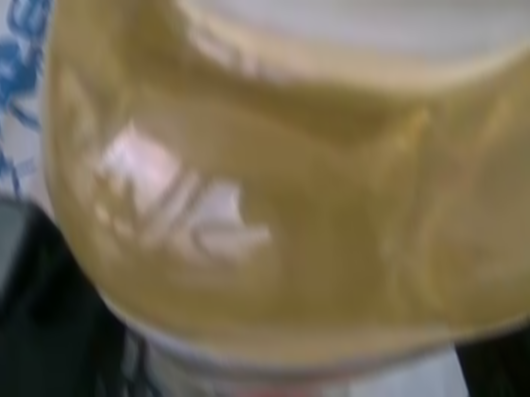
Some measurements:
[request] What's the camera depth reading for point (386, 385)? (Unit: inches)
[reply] 5.9 in
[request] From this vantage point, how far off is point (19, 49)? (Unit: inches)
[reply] 6.0 in
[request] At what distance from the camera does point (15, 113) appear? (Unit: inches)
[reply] 6.0 in
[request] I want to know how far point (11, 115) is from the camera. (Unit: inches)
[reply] 6.0 in
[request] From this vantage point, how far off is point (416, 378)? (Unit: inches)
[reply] 5.8 in
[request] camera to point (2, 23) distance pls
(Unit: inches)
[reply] 5.7 in
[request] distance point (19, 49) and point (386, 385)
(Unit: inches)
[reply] 6.1 in
